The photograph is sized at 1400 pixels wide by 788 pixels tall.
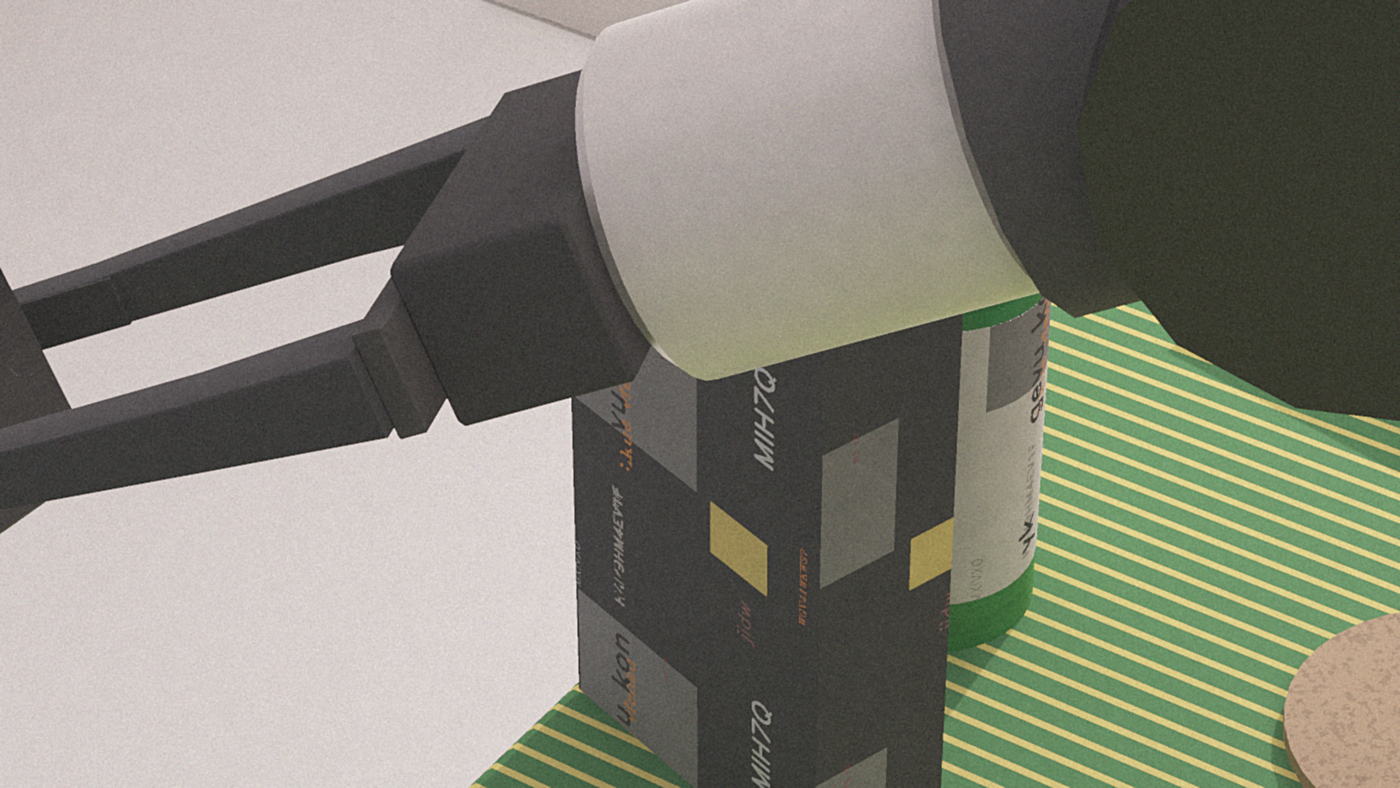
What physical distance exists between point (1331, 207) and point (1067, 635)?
354 mm

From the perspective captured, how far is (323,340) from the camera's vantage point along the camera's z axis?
27.14 inches

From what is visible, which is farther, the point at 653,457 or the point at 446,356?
the point at 653,457

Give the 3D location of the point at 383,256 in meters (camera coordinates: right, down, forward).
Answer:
(-0.177, -0.077, 2.244)

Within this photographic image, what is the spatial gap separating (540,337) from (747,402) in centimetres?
16.0

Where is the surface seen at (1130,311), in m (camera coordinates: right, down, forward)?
(0.115, -0.022, 1.073)

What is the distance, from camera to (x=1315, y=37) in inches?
23.88

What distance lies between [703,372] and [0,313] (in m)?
0.14

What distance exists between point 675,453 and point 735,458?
0.02 m

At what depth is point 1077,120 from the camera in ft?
2.11

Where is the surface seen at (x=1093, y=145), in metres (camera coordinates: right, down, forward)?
(0.061, -0.039, 0.626)

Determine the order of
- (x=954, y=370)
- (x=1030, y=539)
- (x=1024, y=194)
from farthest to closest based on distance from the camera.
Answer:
(x=1030, y=539) > (x=954, y=370) > (x=1024, y=194)

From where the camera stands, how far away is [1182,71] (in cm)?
61.5

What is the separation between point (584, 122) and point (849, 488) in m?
0.17

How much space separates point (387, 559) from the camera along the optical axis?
2.03 m

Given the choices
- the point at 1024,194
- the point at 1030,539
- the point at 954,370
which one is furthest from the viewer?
the point at 1030,539

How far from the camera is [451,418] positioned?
2125 mm

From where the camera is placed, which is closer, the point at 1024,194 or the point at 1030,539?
the point at 1024,194

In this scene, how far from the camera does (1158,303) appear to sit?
25.25 inches

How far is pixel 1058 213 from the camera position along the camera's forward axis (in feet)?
2.13

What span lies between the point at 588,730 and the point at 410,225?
0.21m

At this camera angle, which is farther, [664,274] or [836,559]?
[836,559]

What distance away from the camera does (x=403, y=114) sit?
7.739ft
